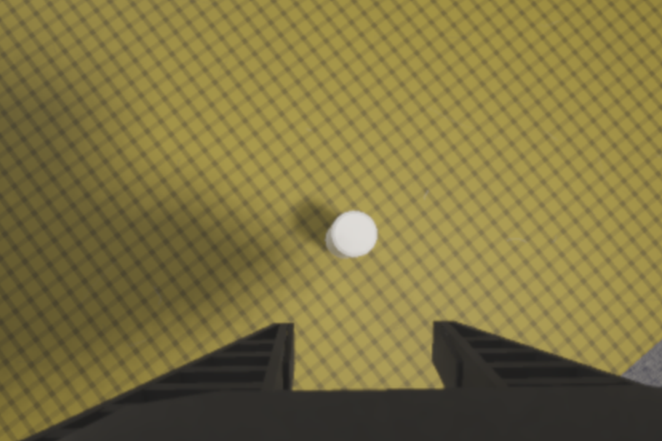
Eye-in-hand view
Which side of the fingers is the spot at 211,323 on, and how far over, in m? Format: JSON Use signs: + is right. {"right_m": -0.069}
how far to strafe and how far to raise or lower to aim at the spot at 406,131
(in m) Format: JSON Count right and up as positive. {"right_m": 0.040, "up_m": 0.048}
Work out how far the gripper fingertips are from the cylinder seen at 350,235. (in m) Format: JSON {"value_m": 0.103}
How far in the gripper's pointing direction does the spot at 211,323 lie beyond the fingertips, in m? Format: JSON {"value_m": 0.142}
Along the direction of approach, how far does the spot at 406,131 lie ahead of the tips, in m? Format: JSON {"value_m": 0.176}
